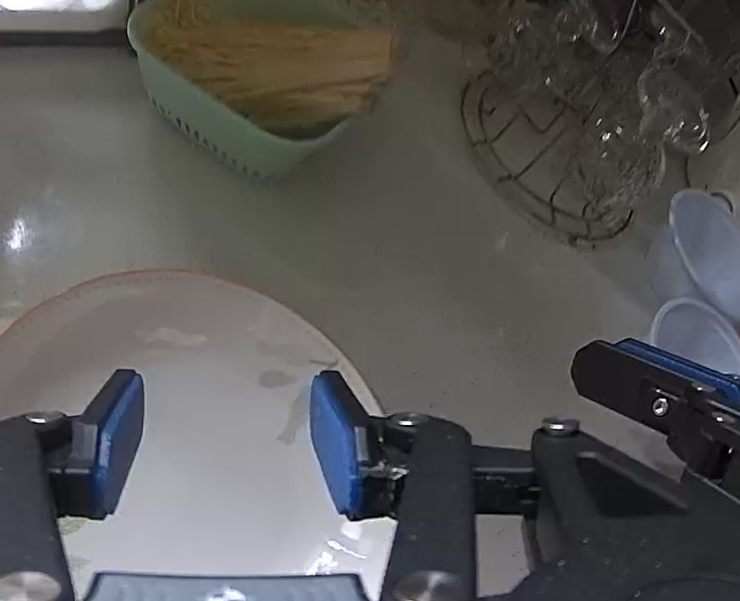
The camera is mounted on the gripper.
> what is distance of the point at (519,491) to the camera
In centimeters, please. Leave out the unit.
10.3
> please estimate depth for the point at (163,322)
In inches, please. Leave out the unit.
12.1
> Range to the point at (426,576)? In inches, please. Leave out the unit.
2.7
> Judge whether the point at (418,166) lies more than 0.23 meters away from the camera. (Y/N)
Y
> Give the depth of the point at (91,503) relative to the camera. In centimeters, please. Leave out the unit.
9.4
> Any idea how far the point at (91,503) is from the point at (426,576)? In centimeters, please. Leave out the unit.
5.4
